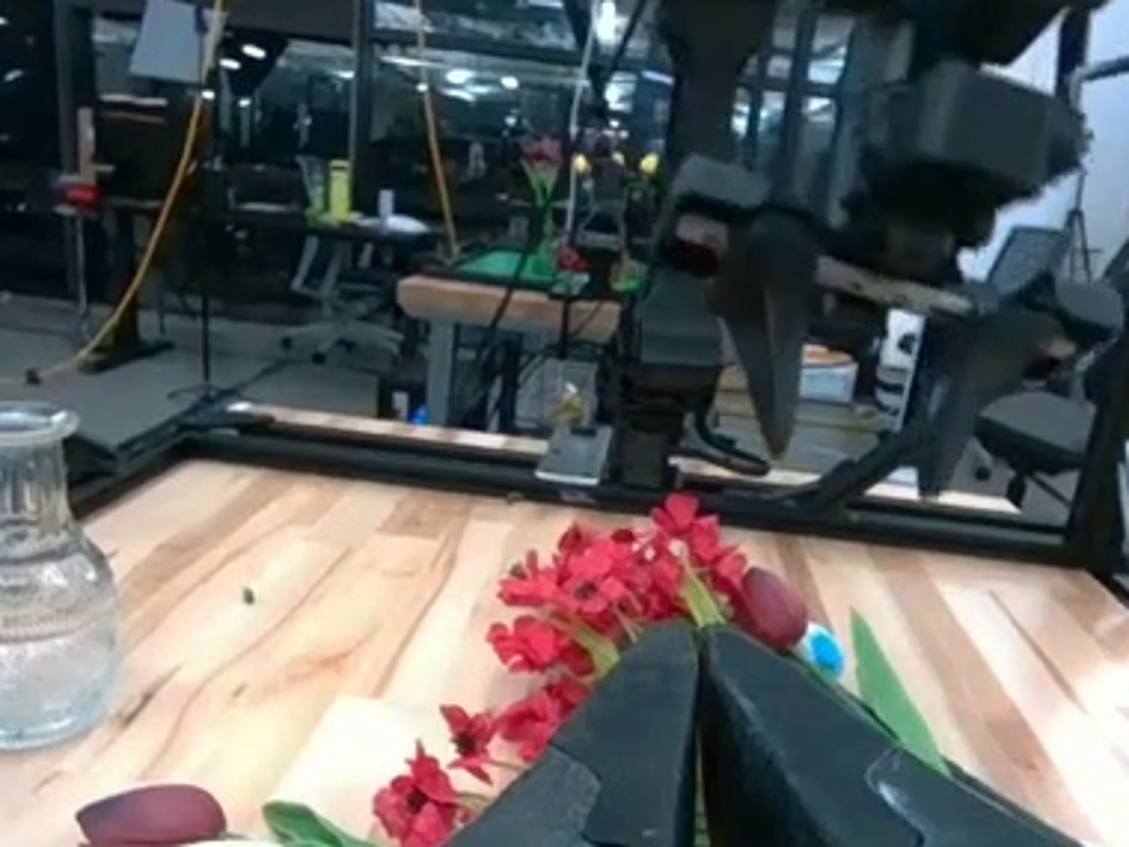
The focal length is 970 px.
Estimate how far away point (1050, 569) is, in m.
0.76
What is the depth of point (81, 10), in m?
4.38
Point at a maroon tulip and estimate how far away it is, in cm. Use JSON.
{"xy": [141, 821], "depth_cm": 32.1}
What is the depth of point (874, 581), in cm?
68.9
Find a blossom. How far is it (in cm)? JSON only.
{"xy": [420, 809], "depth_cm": 34.7}
